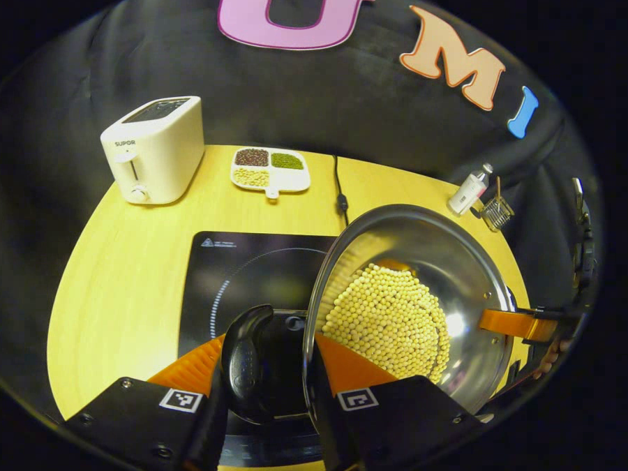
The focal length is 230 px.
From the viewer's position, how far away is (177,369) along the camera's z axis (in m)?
0.077

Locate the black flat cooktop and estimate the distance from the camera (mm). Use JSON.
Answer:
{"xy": [242, 278], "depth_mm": 234}

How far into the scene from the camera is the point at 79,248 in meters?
0.212

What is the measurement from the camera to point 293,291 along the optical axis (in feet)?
0.789

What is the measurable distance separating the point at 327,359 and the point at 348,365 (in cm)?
1.3

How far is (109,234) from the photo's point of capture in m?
0.250

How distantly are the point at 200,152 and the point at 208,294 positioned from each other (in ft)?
1.133

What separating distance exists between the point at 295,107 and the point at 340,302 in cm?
47.0

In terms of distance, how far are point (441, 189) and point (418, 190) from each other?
0.129 meters

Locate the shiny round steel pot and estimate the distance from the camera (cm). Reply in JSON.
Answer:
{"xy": [416, 292], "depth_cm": 23.6}

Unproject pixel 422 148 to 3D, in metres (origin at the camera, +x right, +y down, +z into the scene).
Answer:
(0.325, -0.279, 0.544)

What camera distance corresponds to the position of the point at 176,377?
70 millimetres

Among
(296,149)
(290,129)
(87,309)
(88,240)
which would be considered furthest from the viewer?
(296,149)

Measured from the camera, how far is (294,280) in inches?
9.83

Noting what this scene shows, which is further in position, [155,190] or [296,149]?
[296,149]

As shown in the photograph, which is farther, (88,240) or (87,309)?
(88,240)

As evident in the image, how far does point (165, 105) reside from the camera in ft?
0.933

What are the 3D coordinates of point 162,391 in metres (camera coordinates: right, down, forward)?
(-0.055, 0.071, 0.051)

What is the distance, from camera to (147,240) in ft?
0.885
